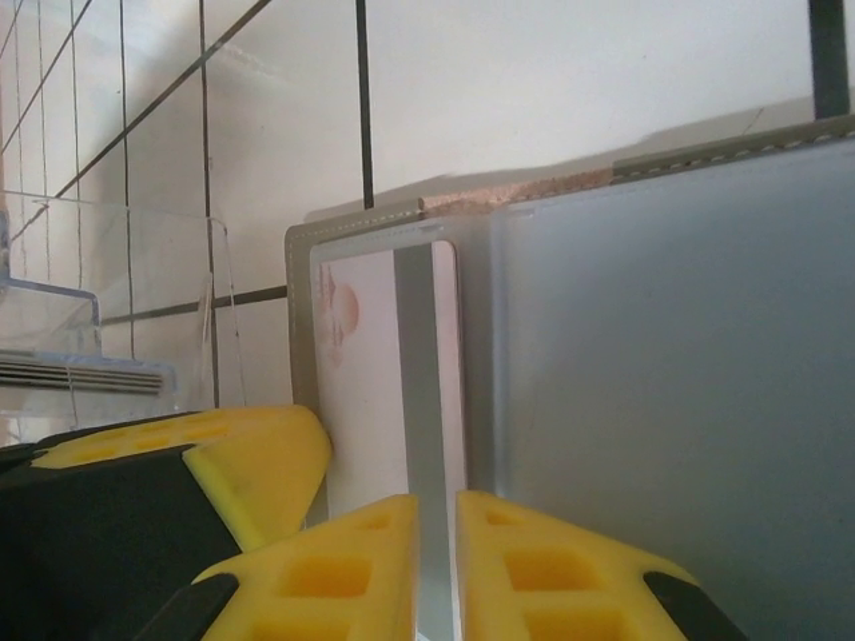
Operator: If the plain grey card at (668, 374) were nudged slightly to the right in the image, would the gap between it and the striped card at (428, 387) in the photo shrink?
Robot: no
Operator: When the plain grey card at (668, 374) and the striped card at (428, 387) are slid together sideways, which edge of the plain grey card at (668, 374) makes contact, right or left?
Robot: left
